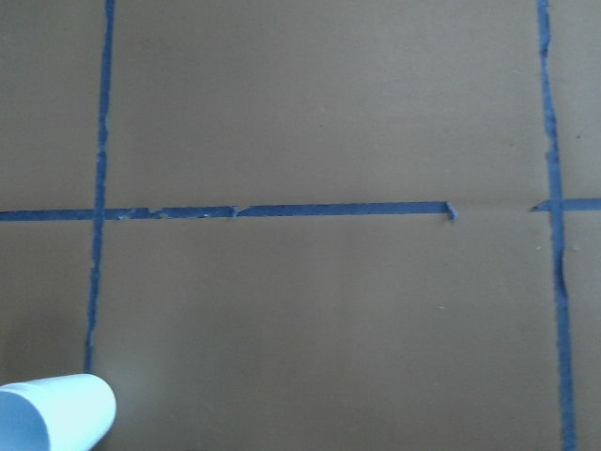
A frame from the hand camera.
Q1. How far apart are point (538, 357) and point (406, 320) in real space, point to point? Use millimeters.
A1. 107 millimeters

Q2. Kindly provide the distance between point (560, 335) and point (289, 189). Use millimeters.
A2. 251 millimeters

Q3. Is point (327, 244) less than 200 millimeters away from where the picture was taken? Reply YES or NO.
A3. NO

